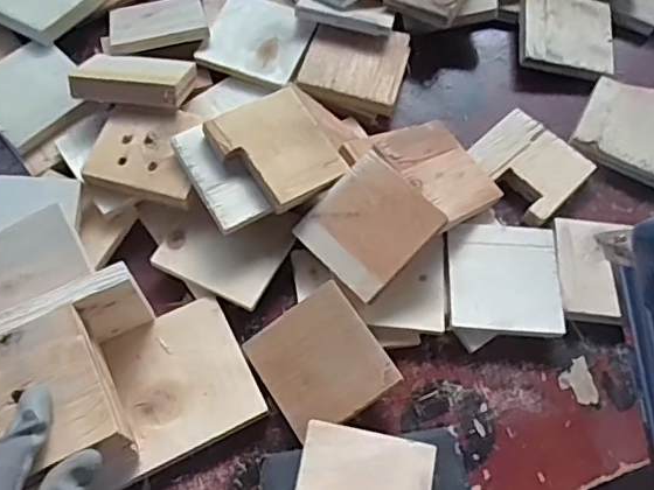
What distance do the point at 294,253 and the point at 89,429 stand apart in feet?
0.692

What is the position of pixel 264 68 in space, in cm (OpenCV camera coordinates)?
(-5.7, -16.0, 58.8)

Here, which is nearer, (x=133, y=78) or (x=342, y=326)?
(x=342, y=326)

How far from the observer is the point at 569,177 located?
56.4 cm

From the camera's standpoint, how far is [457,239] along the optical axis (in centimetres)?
53.0

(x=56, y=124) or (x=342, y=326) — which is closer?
(x=342, y=326)

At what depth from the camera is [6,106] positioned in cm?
56.4

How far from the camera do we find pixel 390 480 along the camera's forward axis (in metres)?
0.414

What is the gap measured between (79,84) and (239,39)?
15.0cm

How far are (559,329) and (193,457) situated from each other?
291mm

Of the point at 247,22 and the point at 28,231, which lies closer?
the point at 28,231

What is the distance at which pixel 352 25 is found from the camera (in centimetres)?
60.0

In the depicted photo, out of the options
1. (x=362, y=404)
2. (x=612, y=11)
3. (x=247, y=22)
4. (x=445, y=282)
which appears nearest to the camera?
(x=362, y=404)

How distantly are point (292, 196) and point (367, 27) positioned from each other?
0.202m

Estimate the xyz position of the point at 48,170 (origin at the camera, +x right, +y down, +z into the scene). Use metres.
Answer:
(-0.235, -0.062, 0.547)

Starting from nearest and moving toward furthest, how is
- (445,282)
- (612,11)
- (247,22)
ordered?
(445,282) → (247,22) → (612,11)

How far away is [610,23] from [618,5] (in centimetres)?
4.5

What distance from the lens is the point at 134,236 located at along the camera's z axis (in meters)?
0.539

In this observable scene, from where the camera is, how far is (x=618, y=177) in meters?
0.590

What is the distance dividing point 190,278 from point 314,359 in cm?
11.9

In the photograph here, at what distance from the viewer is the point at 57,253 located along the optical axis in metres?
0.487

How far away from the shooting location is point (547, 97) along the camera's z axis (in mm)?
626

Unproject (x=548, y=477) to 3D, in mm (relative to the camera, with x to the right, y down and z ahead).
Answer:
(162, 170, 475)
